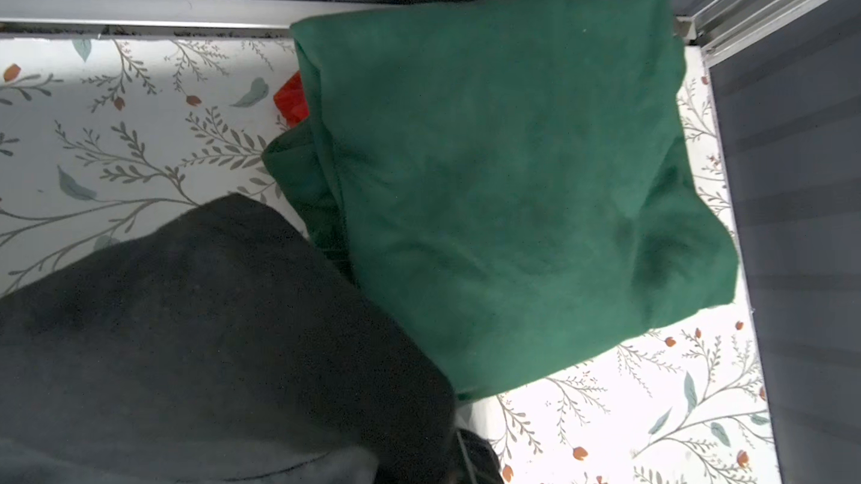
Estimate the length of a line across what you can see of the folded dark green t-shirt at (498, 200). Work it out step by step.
Physical size ≈ 19.8 cm
Endpoints: (447, 2), (544, 376)
Size in pixels = √((544 - 447)² + (376 - 2)²) = 386 px
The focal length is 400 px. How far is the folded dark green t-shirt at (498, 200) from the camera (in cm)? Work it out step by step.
Distance = focal length · physical size / size in pixels = 400 · 19.8 / 386 = 20.5 cm
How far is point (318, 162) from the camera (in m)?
0.23
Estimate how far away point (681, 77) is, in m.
0.26
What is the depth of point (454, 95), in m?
0.22
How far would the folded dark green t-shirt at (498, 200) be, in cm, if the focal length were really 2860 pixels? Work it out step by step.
Distance = focal length · physical size / size in pixels = 2860 · 19.8 / 386 = 146.7 cm
